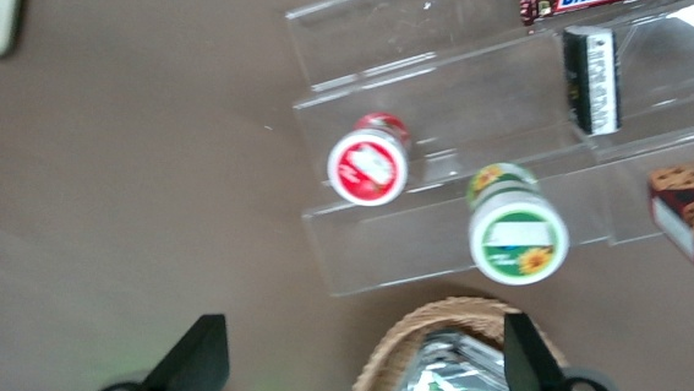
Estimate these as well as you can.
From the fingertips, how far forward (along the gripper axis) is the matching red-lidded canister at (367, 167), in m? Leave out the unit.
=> 0.190
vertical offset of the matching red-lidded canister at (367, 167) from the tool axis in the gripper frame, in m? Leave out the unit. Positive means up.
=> 0.020
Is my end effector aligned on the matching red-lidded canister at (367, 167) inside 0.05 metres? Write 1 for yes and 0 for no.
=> 1
